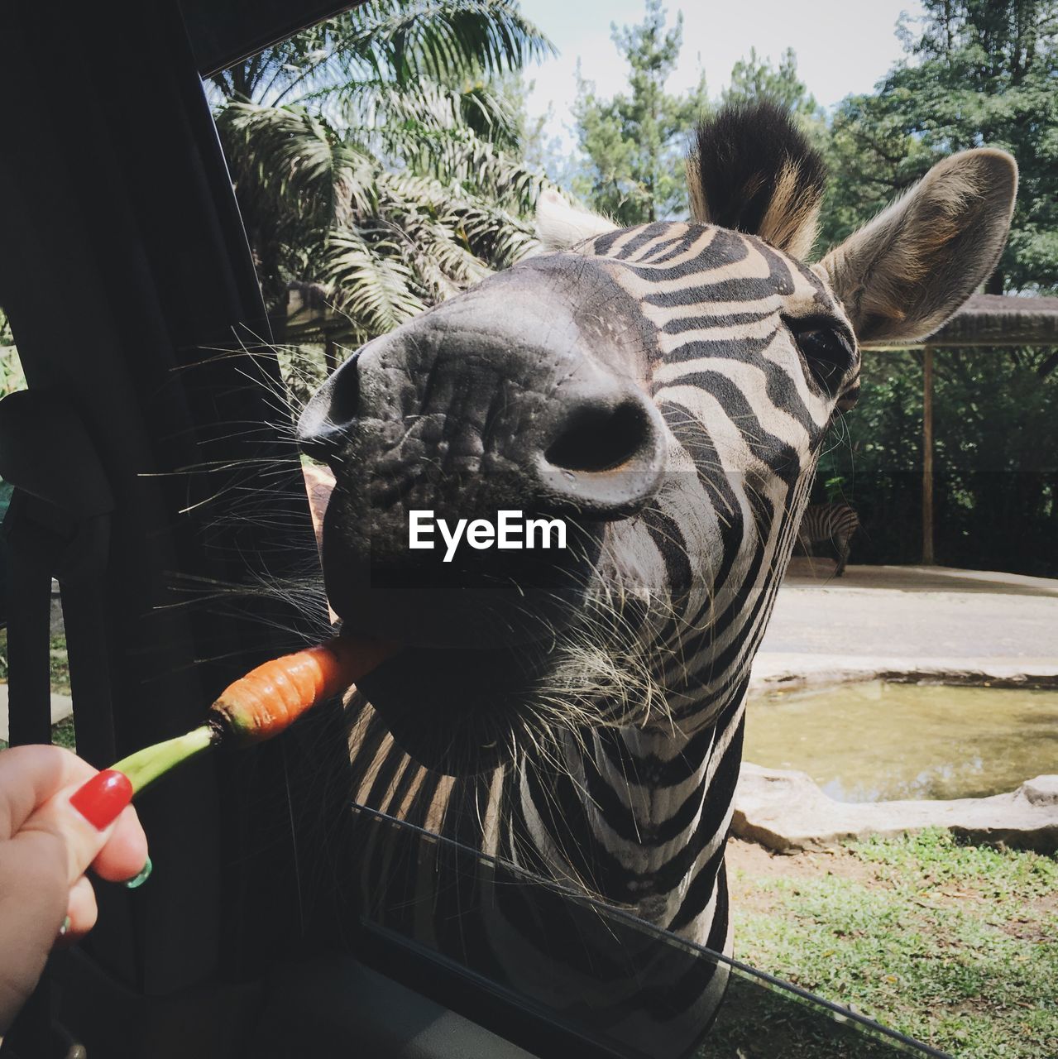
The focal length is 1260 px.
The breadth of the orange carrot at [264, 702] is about 3 centimeters.
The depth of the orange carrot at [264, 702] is 54 centimeters.
